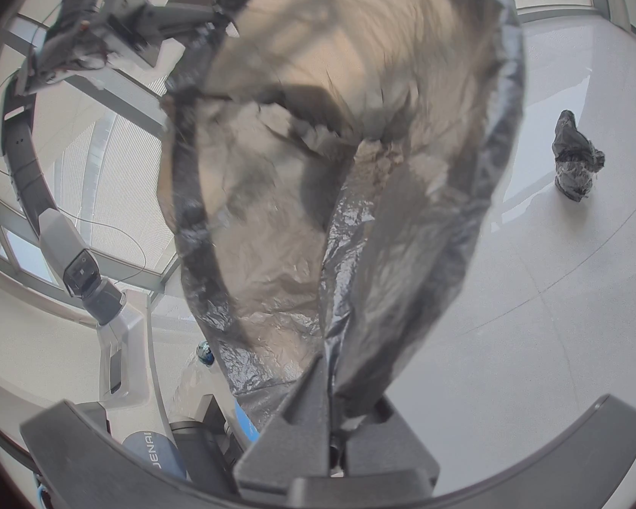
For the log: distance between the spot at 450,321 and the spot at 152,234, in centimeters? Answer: Looks like 158.3 cm.
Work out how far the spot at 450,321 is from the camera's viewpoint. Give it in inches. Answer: Roughly 12.2 in from the viewpoint.
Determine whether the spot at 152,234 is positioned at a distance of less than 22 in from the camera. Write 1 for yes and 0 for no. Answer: 0
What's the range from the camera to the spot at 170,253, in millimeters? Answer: Maybe 1299 mm.
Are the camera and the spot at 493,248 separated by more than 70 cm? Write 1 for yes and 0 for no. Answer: 0
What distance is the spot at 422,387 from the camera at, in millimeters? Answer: Roughly 299 mm from the viewpoint.
